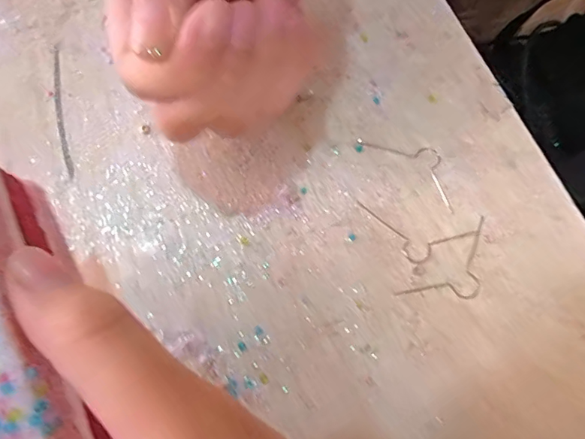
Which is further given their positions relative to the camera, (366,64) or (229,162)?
(366,64)

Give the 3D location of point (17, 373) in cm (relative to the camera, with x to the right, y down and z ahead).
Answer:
(-5.5, 3.1, 9.4)

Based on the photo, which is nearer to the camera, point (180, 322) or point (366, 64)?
point (180, 322)

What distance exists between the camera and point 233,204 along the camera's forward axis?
0.178 m

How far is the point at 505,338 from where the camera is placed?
0.157 m

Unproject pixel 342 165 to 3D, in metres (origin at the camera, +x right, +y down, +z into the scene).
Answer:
(0.019, -0.021, 0.185)

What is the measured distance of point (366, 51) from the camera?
8.32 inches

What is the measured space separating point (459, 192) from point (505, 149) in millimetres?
28

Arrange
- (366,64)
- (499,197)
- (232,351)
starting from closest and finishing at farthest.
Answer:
(232,351), (499,197), (366,64)

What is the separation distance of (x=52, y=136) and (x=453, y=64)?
0.173 meters

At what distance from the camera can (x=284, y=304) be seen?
0.532 ft

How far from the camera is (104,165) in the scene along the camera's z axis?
183mm

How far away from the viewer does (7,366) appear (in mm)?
94

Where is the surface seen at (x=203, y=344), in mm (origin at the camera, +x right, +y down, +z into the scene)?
(-29, 41, 155)

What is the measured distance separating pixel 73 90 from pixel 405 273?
15.6 cm

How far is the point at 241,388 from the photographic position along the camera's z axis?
14.9 cm

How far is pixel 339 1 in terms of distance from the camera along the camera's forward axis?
0.222 metres

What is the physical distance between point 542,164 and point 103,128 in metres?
0.175

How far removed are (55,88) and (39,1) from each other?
56 millimetres

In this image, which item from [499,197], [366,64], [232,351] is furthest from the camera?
[366,64]

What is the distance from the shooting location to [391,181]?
0.599ft

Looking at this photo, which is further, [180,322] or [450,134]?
[450,134]

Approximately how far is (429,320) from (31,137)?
0.555 feet
